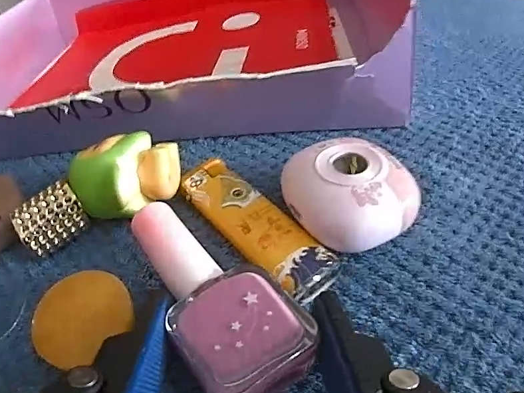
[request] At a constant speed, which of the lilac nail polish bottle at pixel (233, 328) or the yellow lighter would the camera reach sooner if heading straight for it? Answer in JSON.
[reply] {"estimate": "the lilac nail polish bottle"}
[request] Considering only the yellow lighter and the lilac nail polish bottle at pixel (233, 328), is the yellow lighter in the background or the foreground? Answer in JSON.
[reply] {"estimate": "the background"}
